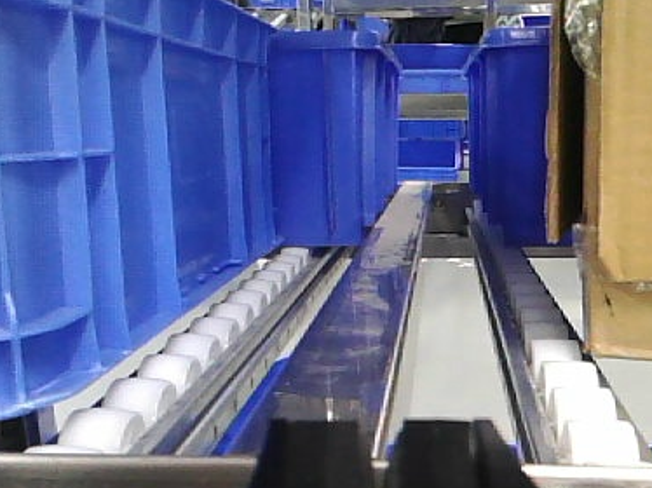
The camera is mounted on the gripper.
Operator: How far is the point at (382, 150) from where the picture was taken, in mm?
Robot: 830
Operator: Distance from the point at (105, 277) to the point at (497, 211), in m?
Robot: 0.44
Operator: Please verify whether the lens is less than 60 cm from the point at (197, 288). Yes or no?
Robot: yes
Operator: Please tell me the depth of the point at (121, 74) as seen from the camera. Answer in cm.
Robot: 35
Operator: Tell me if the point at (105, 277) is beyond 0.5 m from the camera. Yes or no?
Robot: no
